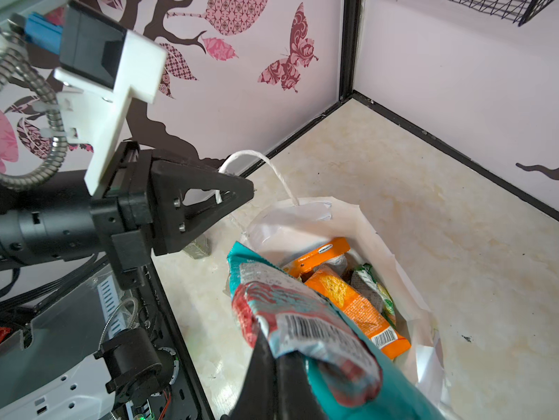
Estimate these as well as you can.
Query: Can you estimate how far the teal packet near column 297, row 319 is from the green packet near column 374, row 284 (centimeters)? Answer in a sentence.
Result: The straight-line distance between the green packet near column 374, row 284 and the teal packet near column 297, row 319 is 28.2 centimeters.
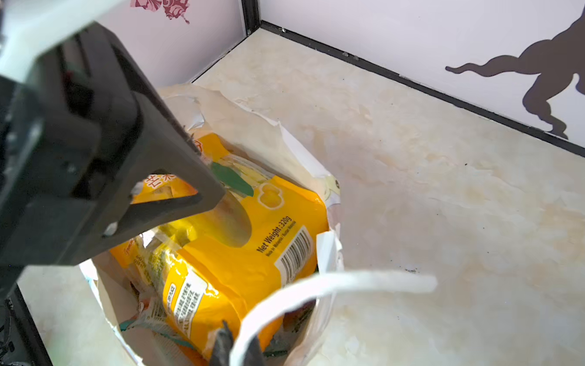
Query: Can you estimate how far point column 233, row 21 is from point column 540, row 160 (centimeters)? Answer in a sentence.
Result: The straight-line distance between point column 540, row 160 and point column 233, row 21 is 65.3 centimeters.
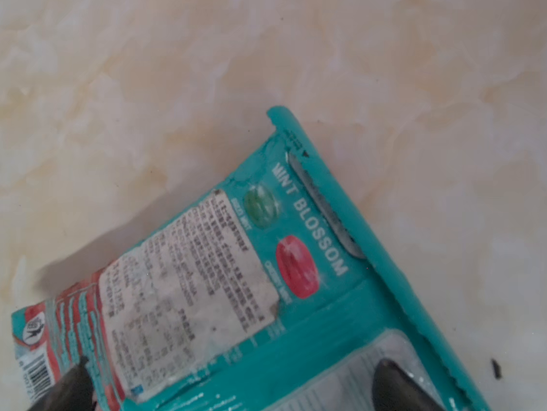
Query: Can you estimate how far point column 420, row 322 is from the teal packet near column 232, row 270 (centimeters)? Answer in a sentence.
Result: The straight-line distance between the teal packet near column 232, row 270 and point column 420, row 322 is 6.0 centimeters.
